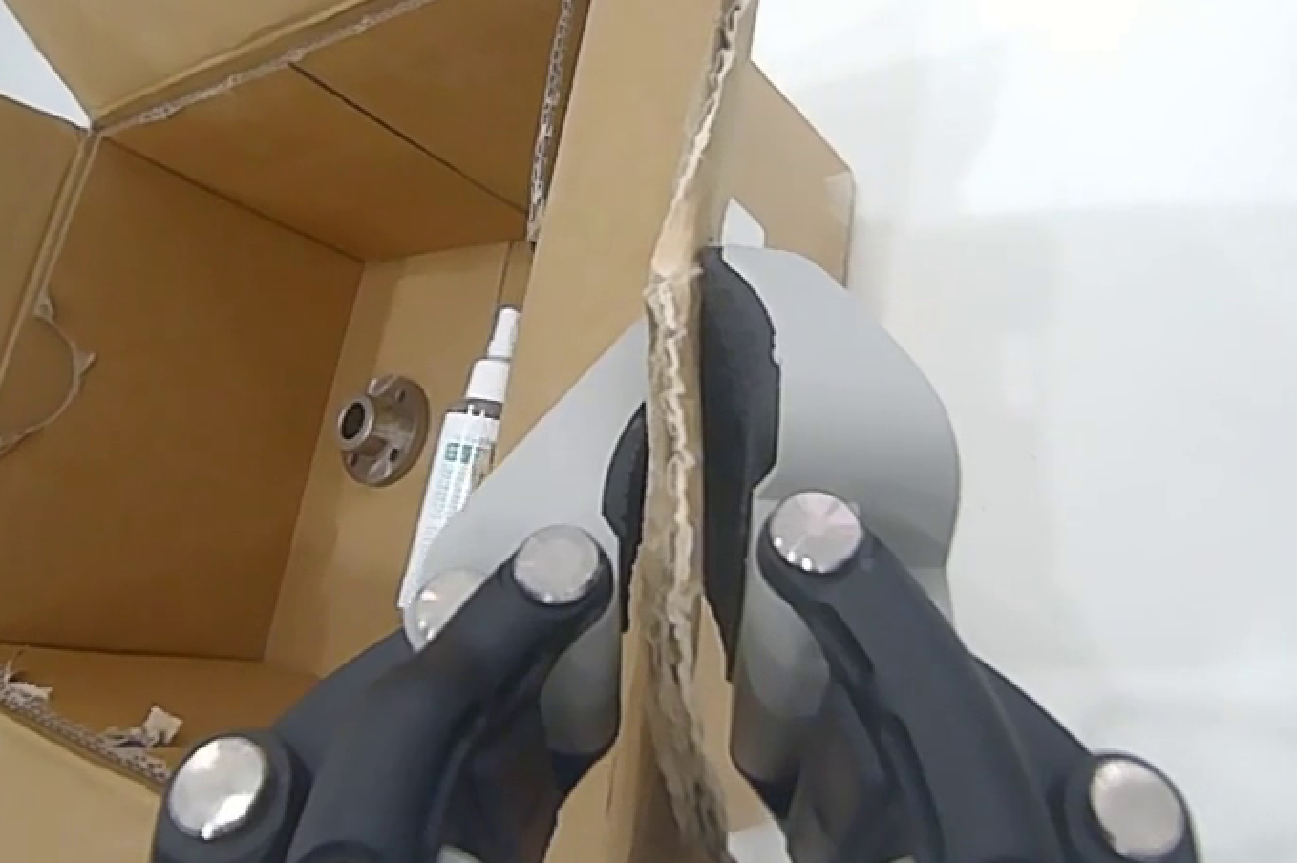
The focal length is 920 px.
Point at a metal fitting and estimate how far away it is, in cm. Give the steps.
Pixel: (377, 430)
Opposite edges: (345, 470), (423, 392)
Span in the image = sqrt((423 - 345)^2 + (470 - 392)^2) = 110 px
True span: about 5.8 cm
Depth = focal length * true span / span in the image = 920 * 5.8 / 110 = 48.5 cm
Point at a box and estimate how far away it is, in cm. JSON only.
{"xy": [176, 346], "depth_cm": 43.6}
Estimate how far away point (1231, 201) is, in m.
0.276
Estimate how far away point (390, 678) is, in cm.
7.6
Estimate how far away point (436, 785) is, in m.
0.069
